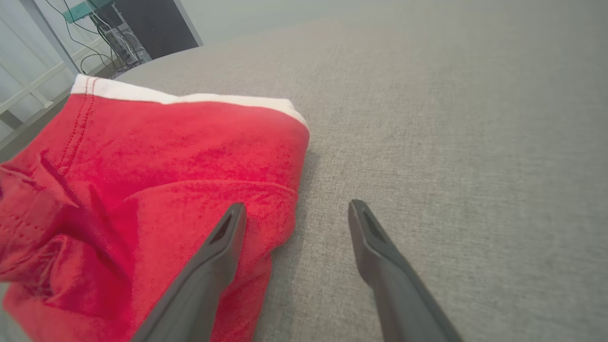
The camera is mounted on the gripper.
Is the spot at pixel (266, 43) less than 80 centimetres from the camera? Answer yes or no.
Yes.
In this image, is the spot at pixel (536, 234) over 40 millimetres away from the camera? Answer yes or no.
Yes.
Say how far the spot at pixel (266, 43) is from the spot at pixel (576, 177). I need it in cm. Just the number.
32.8
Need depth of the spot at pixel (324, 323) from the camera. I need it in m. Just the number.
0.107
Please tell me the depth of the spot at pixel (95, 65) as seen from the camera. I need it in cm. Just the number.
180.4
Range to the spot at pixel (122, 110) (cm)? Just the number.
15.2
